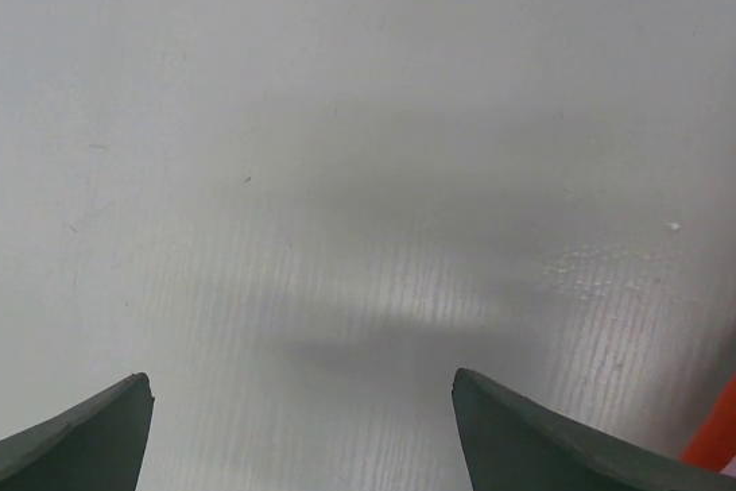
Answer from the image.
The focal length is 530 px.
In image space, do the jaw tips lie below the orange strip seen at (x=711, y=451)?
no

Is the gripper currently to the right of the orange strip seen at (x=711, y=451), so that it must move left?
no

